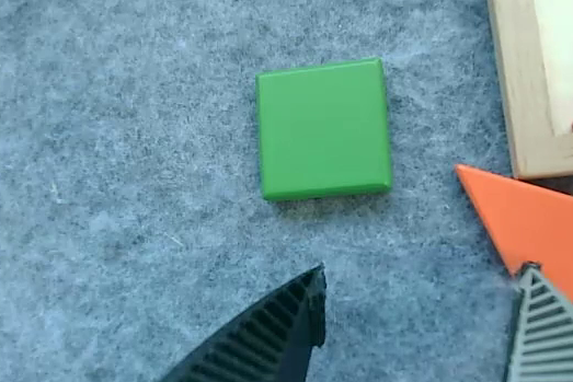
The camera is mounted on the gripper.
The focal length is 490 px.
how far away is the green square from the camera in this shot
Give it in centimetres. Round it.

13 cm

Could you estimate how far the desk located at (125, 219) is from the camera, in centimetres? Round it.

14 cm

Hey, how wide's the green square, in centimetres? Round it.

3 cm

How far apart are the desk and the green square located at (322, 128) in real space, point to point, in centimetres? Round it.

6 cm

